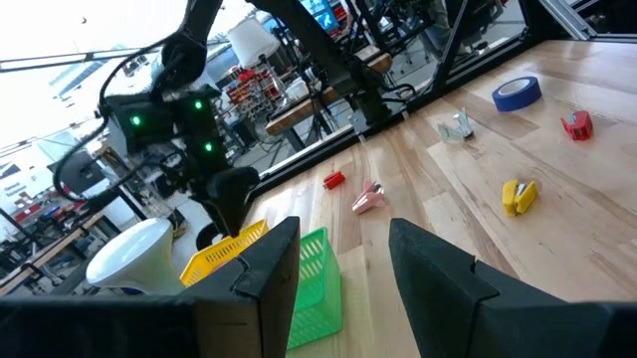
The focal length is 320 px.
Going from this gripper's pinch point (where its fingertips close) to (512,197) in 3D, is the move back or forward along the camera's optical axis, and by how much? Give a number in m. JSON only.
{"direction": "forward", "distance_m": 0.215}

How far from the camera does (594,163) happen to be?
0.325 metres

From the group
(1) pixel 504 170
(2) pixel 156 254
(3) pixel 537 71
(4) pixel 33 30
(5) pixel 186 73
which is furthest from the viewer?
(4) pixel 33 30

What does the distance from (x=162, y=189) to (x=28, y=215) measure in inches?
157.39

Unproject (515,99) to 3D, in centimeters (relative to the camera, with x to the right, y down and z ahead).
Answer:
(29.9, -12.7, 49.3)

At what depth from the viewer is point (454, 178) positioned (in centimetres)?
43.8

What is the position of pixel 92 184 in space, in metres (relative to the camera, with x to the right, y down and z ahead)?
(-2.532, 0.025, 3.528)

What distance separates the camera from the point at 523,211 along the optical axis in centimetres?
31.9

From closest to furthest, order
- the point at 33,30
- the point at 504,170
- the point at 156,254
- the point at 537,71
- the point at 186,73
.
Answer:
the point at 156,254, the point at 504,170, the point at 186,73, the point at 537,71, the point at 33,30

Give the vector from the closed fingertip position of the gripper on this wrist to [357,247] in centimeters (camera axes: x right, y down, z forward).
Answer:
(3.8, 6.7, 31.7)

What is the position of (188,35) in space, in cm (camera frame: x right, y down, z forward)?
(-18.7, -20.8, 45.2)

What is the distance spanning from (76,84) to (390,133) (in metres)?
4.769

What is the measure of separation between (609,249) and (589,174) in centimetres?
10.1

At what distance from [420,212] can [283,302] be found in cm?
36.4

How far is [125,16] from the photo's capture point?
160.56 inches

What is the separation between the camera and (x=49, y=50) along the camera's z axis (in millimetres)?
3820

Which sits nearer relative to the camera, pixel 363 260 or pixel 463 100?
pixel 363 260

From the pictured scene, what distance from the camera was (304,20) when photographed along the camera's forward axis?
60.9 centimetres

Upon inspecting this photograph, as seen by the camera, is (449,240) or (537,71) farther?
(537,71)

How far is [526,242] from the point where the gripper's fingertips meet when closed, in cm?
25.7

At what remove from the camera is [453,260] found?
7.5cm

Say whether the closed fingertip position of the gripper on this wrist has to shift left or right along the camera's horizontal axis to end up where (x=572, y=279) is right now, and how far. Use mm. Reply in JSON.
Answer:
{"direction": "right", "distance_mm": 181}

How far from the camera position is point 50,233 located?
327.5 cm

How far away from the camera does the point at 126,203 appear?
3.613m

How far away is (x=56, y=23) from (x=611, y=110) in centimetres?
518.3

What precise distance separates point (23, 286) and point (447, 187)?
3812 millimetres

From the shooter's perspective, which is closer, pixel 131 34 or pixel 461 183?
pixel 461 183
